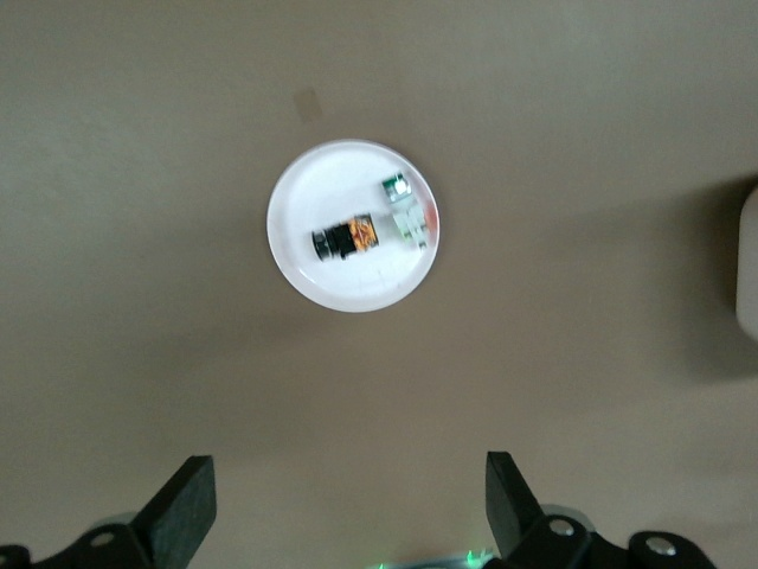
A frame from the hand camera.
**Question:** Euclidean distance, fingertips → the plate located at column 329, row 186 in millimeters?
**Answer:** 376 mm.

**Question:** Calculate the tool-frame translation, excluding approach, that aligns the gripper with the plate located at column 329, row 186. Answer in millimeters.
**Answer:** Left: 47 mm, up: 143 mm.

